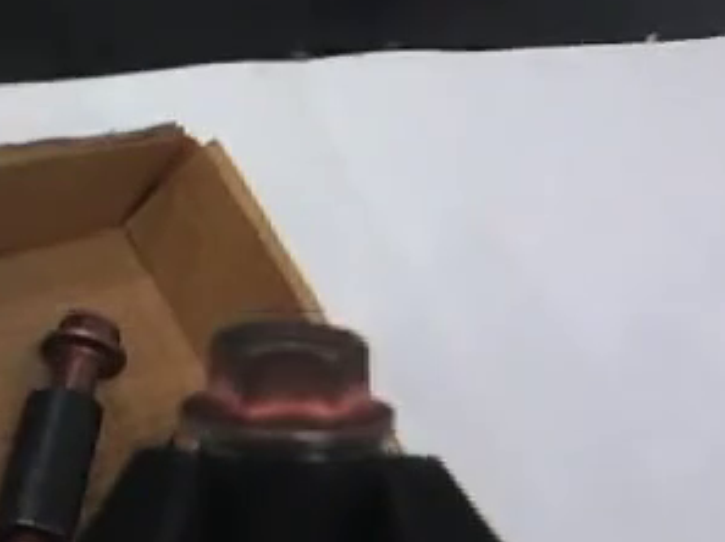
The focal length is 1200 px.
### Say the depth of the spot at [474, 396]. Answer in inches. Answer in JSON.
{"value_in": 14.4}

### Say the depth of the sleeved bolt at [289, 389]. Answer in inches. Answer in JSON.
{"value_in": 4.2}

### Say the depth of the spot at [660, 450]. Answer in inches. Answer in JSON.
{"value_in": 15.8}

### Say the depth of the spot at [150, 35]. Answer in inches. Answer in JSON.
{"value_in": 14.5}

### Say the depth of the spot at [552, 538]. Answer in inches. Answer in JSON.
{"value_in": 13.9}

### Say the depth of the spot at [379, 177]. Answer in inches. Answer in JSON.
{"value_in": 15.6}

